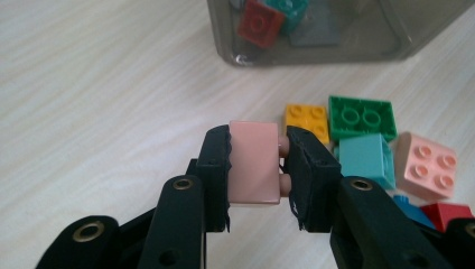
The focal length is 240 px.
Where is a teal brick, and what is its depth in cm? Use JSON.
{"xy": [362, 160], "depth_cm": 16.8}
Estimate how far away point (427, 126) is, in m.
0.206
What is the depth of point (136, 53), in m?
0.240
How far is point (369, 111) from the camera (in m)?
0.186
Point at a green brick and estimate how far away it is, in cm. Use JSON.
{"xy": [362, 116], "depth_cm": 18.5}
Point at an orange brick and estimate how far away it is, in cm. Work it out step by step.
Position in the image: (307, 119)
Endpoints: (283, 121), (327, 125)
Span in pixels = √((327 − 283)² + (125 − 121)²) = 44 px
Physical span ≈ 3.3 cm
Depth = focal length × physical span / span in pixels = 240 × 3.3 / 44 = 18.0 cm
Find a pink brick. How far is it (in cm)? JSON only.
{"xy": [254, 163], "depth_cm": 10.0}
